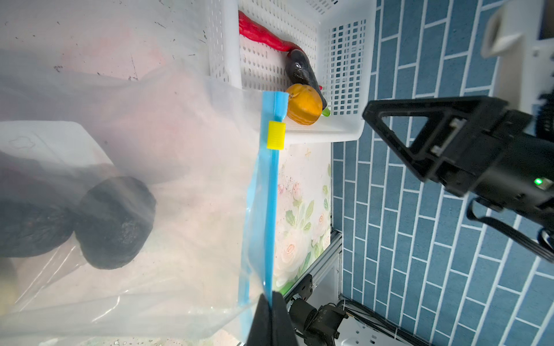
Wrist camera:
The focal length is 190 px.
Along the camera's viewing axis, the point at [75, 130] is 19.0 centimetres out.
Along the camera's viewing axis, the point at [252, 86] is 32.5 centimetres out.
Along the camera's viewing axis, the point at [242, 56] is 30.2 centimetres out.
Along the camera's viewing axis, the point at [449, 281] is 52.2 centimetres out.
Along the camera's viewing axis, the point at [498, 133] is 13.0 centimetres out.
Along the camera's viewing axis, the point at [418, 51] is 43.2 centimetres out.
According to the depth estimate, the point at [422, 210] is 51.8 centimetres from the camera.
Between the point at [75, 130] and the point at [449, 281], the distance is 80.5 centimetres.
